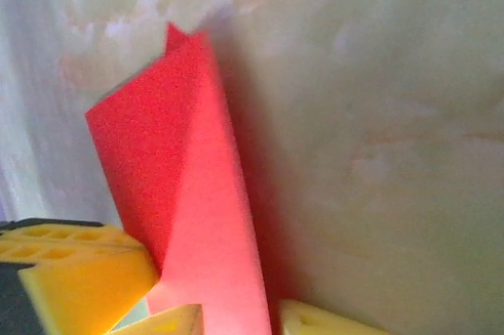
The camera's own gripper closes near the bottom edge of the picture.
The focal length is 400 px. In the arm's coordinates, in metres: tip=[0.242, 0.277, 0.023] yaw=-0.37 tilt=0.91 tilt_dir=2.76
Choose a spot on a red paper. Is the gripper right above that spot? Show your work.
Red paper: at (162, 129)
Going straight down, the gripper lands at: (257, 307)
Offset right in the picture ~ -0.038 m
Offset up in the picture ~ 0.036 m
Picture right, in the arm's axes = (cos(yaw), sin(yaw)) = (cos(-0.37), sin(-0.37)) = (0.932, -0.362)
Picture up, in the arm's axes = (-sin(yaw), cos(yaw)) = (0.362, 0.932)
Move = offset right * picture right + offset up * picture up = -0.038 * (0.932, -0.362) + 0.036 * (0.362, 0.932) = (-0.022, 0.047) m
Goal = tip + move = (0.242, 0.277) + (-0.022, 0.047) = (0.220, 0.324) m
Distance to move = sqrt((-0.022)**2 + 0.047**2) = 0.052 m
Lined up (within 0.02 m)? 0.052 >= 0.02, so no
